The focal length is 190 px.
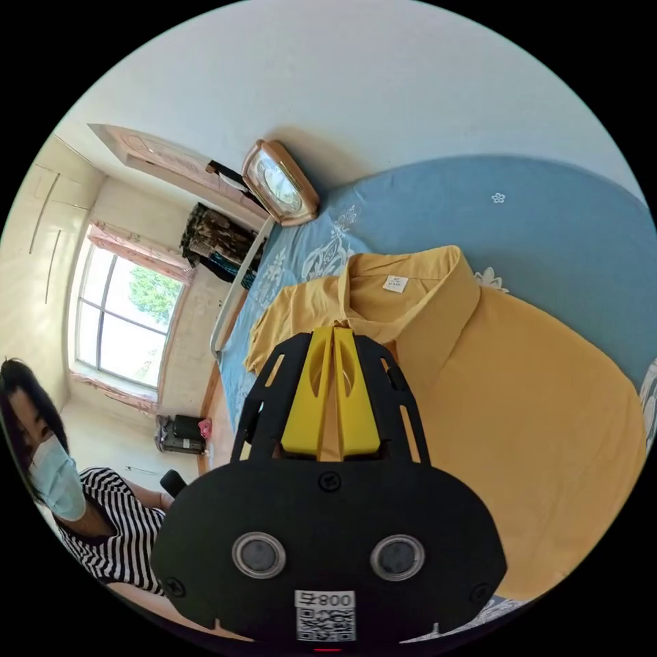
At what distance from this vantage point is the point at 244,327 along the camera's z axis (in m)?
0.924

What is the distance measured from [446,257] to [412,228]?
146mm

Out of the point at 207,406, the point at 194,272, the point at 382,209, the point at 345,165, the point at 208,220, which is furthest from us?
the point at 207,406

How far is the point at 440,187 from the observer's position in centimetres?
29.9

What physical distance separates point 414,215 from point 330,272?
257 mm

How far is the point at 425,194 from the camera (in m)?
0.327

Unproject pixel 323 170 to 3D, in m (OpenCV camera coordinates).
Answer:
(-0.025, -0.645, 0.594)

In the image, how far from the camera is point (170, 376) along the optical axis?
2899 millimetres

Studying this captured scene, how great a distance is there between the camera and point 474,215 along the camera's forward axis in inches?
9.31

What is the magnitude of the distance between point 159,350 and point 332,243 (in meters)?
3.969

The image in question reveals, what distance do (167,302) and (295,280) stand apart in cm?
341.9

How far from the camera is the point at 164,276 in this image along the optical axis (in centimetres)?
244.7

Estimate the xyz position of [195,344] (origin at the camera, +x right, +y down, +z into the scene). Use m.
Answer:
(-2.529, 0.183, 3.093)

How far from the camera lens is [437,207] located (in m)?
0.298

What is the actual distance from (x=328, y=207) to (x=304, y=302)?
430 mm

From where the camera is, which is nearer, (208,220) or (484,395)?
(484,395)

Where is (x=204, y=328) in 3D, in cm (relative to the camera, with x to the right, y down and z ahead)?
(-233.5, -12.4, 312.7)

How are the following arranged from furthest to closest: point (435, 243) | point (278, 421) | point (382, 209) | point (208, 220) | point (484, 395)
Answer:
point (208, 220)
point (382, 209)
point (435, 243)
point (484, 395)
point (278, 421)

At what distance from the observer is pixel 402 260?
1.021 feet

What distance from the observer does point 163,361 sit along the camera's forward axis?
2.753m

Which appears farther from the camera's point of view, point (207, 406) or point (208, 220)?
point (207, 406)

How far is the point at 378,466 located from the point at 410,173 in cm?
60.4

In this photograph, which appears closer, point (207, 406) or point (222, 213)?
point (222, 213)
